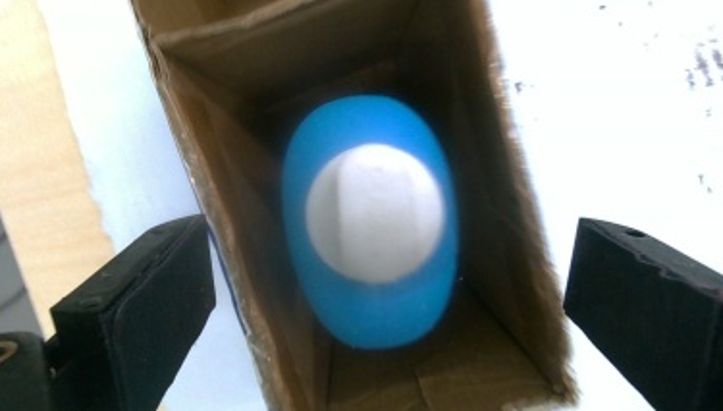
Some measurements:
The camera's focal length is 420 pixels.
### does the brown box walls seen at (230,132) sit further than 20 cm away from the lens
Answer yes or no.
no

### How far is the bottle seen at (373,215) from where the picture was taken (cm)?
It's about 9.5 cm away.

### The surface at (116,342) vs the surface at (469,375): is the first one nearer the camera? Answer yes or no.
yes

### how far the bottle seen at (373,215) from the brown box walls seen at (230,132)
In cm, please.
Somewhere around 10.2 cm.

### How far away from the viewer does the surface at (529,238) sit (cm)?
Its depth is about 13.0 cm.

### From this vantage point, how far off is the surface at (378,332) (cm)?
12.7 cm, roughly.

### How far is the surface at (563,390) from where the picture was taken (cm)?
Somewhere near 13.6 cm.

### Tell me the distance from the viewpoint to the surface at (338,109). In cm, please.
12.6 cm or so.

